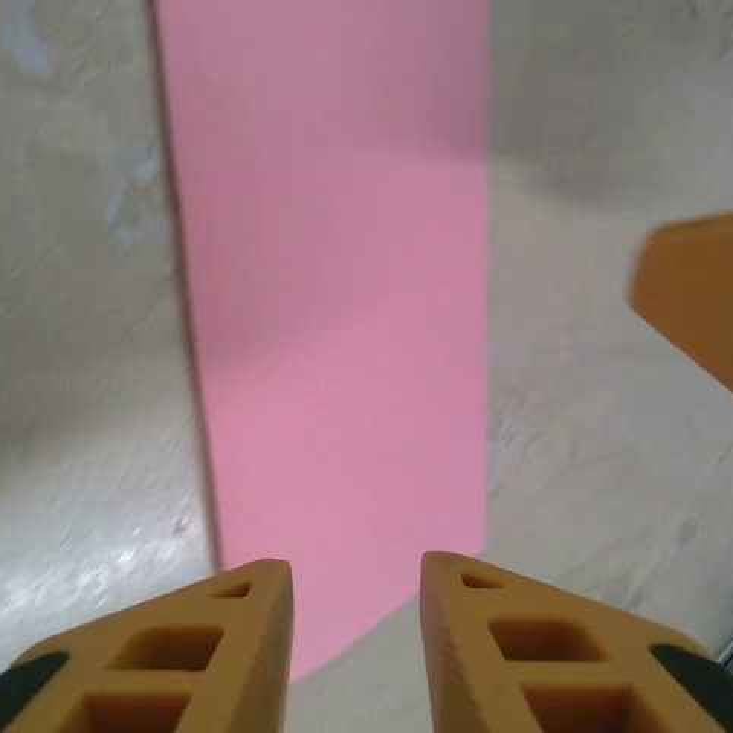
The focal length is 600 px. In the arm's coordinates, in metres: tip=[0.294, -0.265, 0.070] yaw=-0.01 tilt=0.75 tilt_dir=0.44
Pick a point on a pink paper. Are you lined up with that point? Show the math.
Pink paper: pixel (330, 118)
Spot straight below the gripper: (198, 484)
Gap right in the picture ≈ 0.034 m
Gap up in the picture ≈ 0.083 m
Picture right, in the arm's axes = (cos(yaw), sin(yaw)) = (cos(-0.01), sin(-0.01)) = (1.000, -0.010)
Picture up, in the arm's axes = (-sin(yaw), cos(yaw)) = (0.010, 1.000)
Move = gap right × picture right + gap up × picture up = 0.034 × (1.000, -0.010) + 0.083 × (0.010, 1.000) = (0.035, 0.083) m
Goal = tip + move = (0.294, -0.265) + (0.035, 0.083) = (0.329, -0.182) m
Distance to move = √(0.035² + 0.083²) = 0.090 m
Lined up (within 0.02 m)? 0.090 ≥ 0.02, so no
